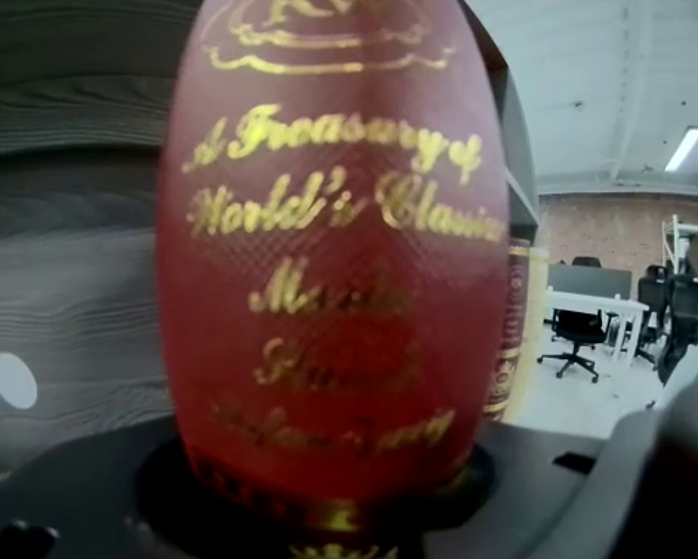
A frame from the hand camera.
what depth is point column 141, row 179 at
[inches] 4.3 inches
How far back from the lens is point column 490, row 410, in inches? 6.0 inches
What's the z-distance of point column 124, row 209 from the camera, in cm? 10.4 centimeters
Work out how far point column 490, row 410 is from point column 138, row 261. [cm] 28.7 centimeters
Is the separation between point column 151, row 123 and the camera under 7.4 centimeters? no
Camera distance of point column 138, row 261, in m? 0.113 meters
